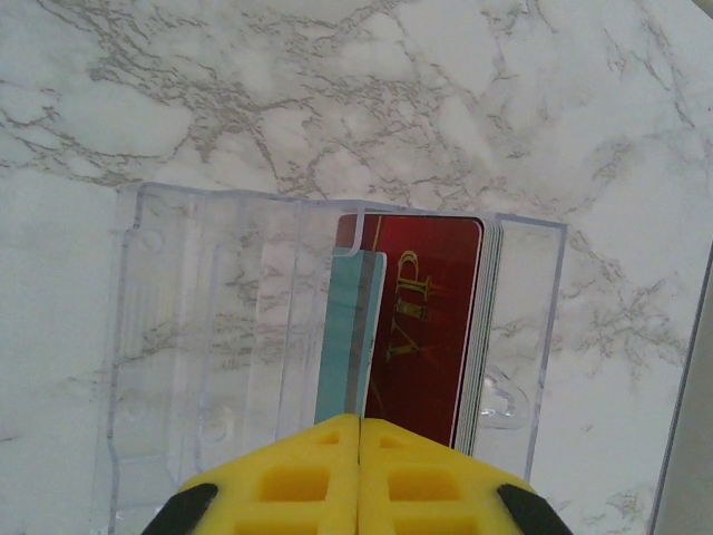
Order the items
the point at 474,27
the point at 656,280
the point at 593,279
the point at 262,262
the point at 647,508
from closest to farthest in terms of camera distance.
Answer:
the point at 262,262 < the point at 474,27 < the point at 593,279 < the point at 656,280 < the point at 647,508

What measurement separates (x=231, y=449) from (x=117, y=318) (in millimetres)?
70

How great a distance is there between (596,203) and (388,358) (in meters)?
0.22

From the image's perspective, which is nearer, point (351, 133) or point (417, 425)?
point (417, 425)

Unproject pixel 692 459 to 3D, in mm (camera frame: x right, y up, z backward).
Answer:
(306, -171, -395)

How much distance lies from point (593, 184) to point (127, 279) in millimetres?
256

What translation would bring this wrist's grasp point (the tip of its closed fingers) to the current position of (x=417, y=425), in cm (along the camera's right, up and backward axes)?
(1.3, 0.1, -0.6)

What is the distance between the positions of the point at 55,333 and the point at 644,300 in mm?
340

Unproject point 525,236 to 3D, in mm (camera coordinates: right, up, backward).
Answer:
(94, 19, -242)

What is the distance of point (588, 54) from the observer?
0.25m

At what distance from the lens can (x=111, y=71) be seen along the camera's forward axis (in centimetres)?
14.5

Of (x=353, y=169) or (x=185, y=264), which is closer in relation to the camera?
(x=185, y=264)

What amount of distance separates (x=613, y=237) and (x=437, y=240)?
22.9 centimetres

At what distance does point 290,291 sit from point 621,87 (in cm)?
24.0

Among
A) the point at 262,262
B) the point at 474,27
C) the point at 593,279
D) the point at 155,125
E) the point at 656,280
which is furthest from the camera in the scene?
the point at 656,280

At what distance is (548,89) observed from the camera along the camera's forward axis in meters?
0.24

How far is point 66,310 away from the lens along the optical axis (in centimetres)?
14.7

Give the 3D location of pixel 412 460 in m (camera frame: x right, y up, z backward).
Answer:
(0.009, -0.031, -0.071)

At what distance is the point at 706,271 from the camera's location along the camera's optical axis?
338 millimetres

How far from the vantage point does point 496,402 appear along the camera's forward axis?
0.25 metres

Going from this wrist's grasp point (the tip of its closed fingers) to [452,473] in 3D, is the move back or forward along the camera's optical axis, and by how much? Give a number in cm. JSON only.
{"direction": "back", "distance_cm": 2.5}

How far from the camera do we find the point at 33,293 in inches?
5.60

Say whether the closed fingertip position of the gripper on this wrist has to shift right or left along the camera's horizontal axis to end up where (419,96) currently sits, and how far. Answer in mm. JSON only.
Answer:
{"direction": "right", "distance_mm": 28}

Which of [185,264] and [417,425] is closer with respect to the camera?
[417,425]

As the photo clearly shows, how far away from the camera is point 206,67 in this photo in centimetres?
15.9

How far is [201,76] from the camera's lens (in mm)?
158

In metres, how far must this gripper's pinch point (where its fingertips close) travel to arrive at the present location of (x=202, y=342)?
0.10
